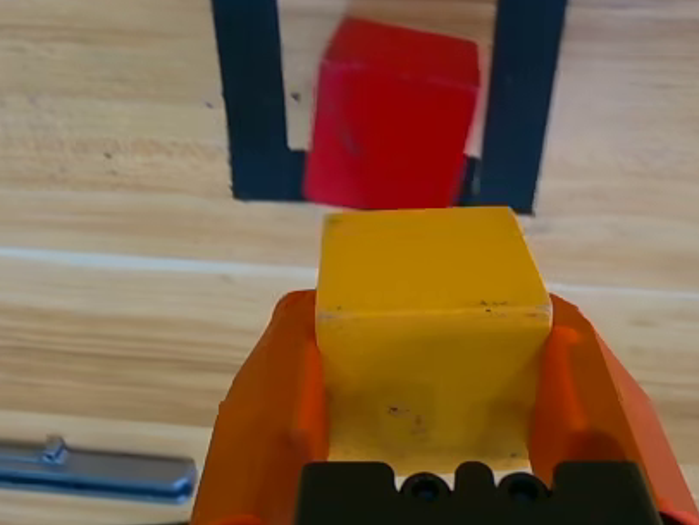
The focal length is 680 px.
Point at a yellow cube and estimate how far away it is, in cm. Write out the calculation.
Position in the image: (434, 305)
Opposite edges: (318, 346), (545, 336)
Span in pixels = √((545 - 318)² + (346 - 336)²) = 227 px
Actual span ≈ 4.1 cm
Depth = focal length × actual span / span in pixels = 680 × 4.1 / 227 = 12.3 cm
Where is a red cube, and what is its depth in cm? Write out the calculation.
Position in the image: (395, 86)
Opposite edges: (318, 107), (467, 132)
Span in pixels = √((467 - 318)² + (132 - 107)²) = 151 px
Actual span ≈ 3.7 cm
Depth = focal length × actual span / span in pixels = 680 × 3.7 / 151 = 16.7 cm
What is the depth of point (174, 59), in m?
0.20
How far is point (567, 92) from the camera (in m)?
0.20
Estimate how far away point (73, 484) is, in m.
0.31
